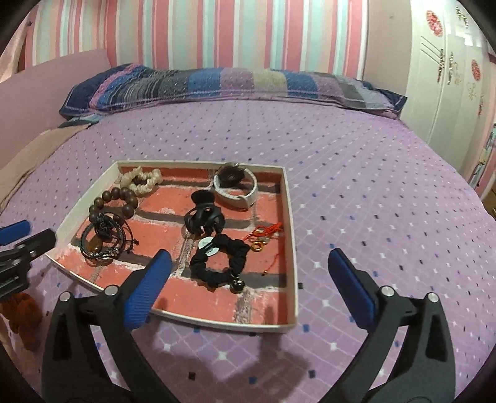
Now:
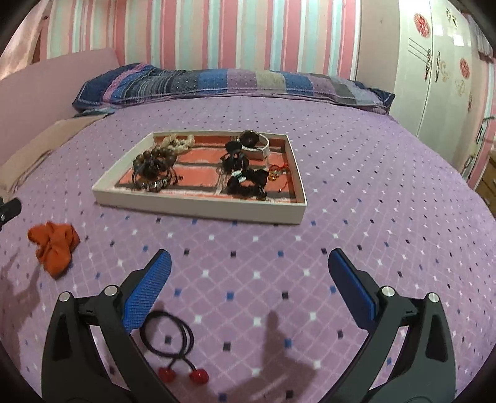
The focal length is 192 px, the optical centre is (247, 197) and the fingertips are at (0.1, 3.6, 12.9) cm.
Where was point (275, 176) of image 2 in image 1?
[261, 243]
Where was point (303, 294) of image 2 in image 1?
out of view
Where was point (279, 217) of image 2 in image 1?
[256, 330]
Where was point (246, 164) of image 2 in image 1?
[221, 225]
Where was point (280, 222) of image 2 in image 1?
[258, 331]
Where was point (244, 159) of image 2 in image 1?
[217, 219]
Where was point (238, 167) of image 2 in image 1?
[208, 232]
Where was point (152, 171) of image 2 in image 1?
[102, 233]
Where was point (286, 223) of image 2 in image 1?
[267, 332]
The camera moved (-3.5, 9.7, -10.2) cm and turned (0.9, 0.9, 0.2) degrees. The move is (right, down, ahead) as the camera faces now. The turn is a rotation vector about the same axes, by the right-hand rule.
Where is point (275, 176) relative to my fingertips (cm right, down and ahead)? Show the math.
In image 1: (261, 243)
Lens distortion: small
With the camera's turn undone = (261, 243) rotated by (-0.9, -0.9, -0.2) degrees = (258, 246)
Disparity in y = 246 - 176 = 70 px
Pixels from centre = 246 - 197 = 49 px
Depth = (focal length * move down - pixels from centre * move ahead) / disparity = (192 * 9.7 - 49 * (-10.2)) / 70 = (1862.4 - (-499.8)) / 70 = 2362.2 / 70 = 33.7 cm
Right of the camera = (x - centre x) * depth / focal length = (275 - 247) * 33.7 / 192 = 4.9 cm
Down from the camera = (y - centre y) * depth / focal length = (176 - 197) * 33.7 / 192 = -3.7 cm
Offset = (right, down, depth) - fingertips = (4.9, -3.7, 33.7) - (0.1, 3.6, 12.9) = (4.8, -7.3, 20.8) cm
Between the fingers? no
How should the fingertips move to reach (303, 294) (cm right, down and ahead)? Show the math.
In image 1: out of view, so can't triangulate
Depth ~ 16.9 cm
Right of the camera ~ 5.6 cm
Down from the camera ~ 9.8 cm
Offset = (right, down, depth) - fingertips = (5.6, 9.8, 16.9) - (0.1, 3.6, 12.9) = (5.5, 6.2, 4.0) cm
Between the fingers? no
